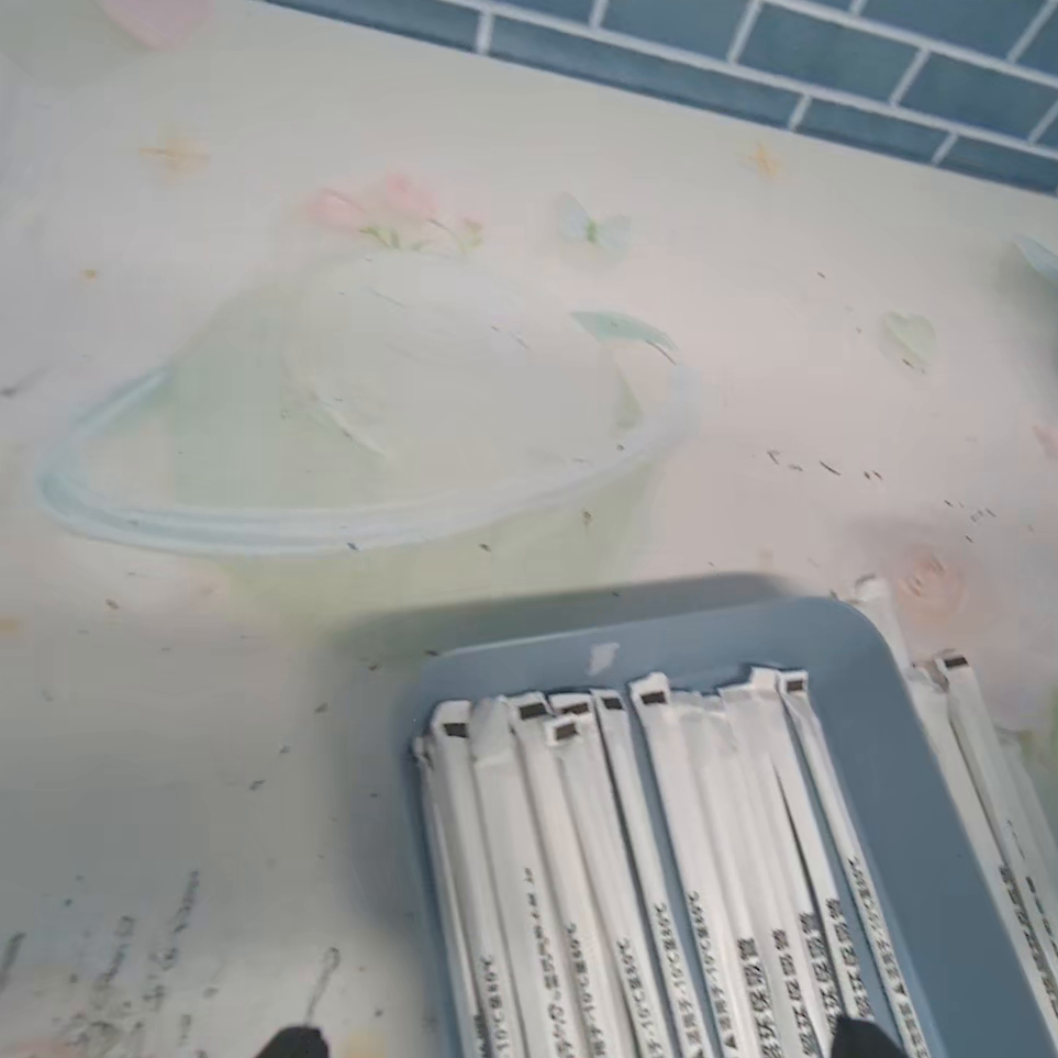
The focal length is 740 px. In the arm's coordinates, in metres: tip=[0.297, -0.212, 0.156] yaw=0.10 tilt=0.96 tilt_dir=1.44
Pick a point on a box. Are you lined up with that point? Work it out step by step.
Box: at (659, 628)
Spot straight below the gripper: (418, 1017)
Gap right in the image: about 0.068 m
Gap up in the image: about 0.112 m
Image right, in the arm's axes = (cos(yaw), sin(yaw)) = (cos(0.10), sin(0.10)) = (0.995, 0.100)
Image up, in the arm's axes = (-sin(yaw), cos(yaw)) = (-0.100, 0.995)
Move = gap right * image right + gap up * image up = 0.068 * (0.995, 0.100) + 0.112 * (-0.100, 0.995) = (0.056, 0.118) m
Goal = tip + move = (0.297, -0.212) + (0.056, 0.118) = (0.353, -0.094) m
Length of the move = sqrt(0.056^2 + 0.118^2) = 0.131 m
Lined up (within 0.02 m)? 0.131 >= 0.02, so no
